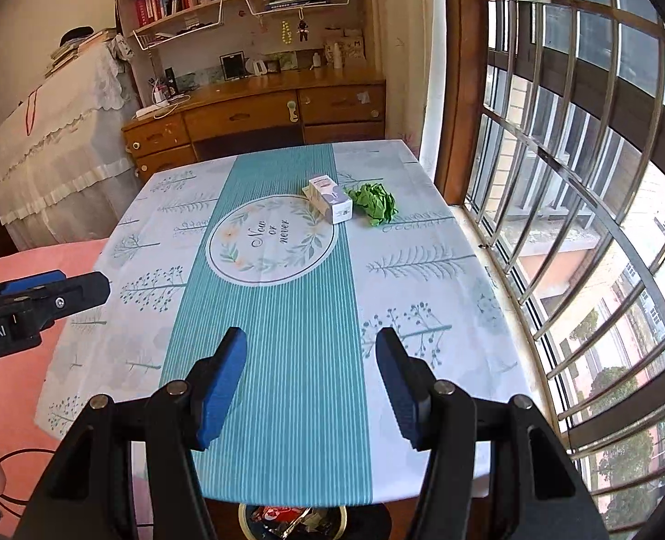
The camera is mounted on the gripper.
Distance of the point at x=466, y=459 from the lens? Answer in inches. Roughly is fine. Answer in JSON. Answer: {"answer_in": 2}
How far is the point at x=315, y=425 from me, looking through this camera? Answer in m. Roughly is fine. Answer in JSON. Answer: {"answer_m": 0.24}
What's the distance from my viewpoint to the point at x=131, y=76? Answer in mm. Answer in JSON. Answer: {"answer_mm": 963}
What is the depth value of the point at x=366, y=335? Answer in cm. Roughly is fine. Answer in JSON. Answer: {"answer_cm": 31}
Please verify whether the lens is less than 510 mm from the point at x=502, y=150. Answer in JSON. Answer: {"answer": false}
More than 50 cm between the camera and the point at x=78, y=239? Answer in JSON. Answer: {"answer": true}
